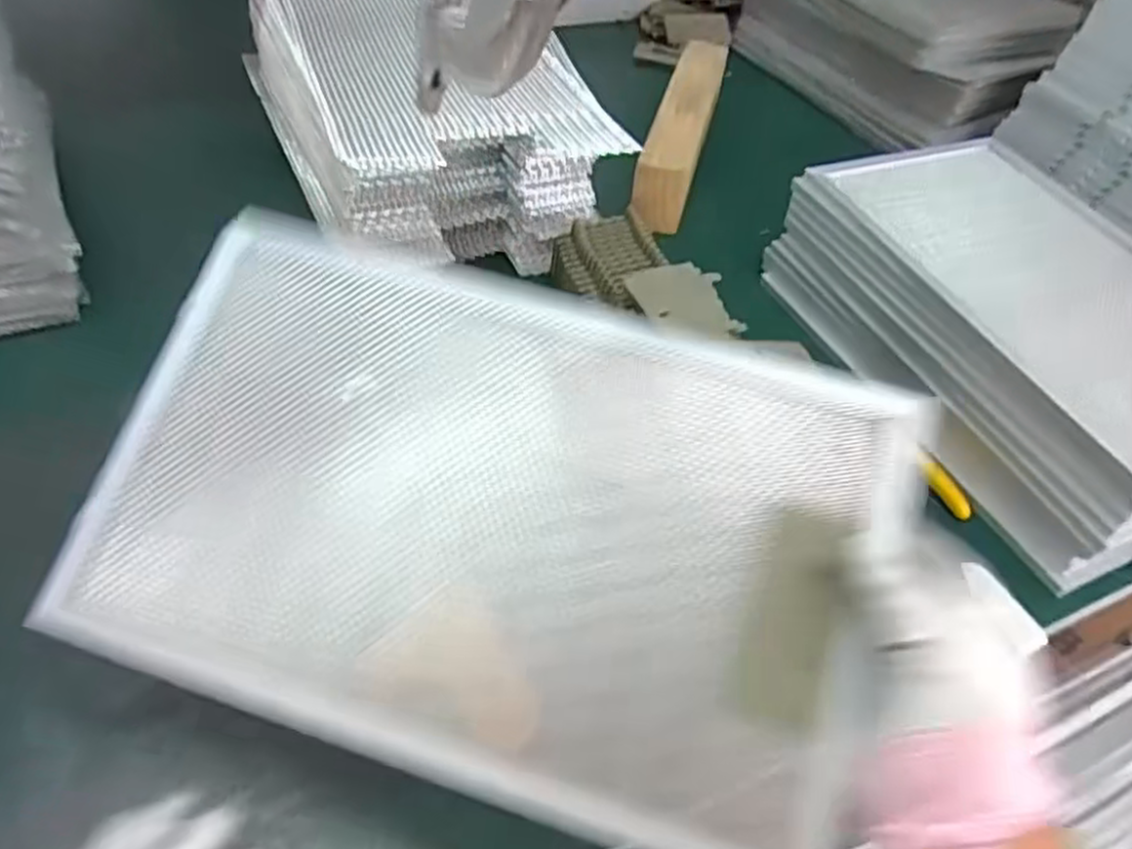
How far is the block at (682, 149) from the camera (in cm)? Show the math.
Edges: (705, 41), (648, 231)
Physical size: about 19.9 cm
Size in the image = sqrt((705 - 648)^2 + (231 - 41)^2) = 198 px
Focal length: about 770 px
Depth = focal length * physical size / size in the image = 770 * 19.9 / 198 = 77.4 cm
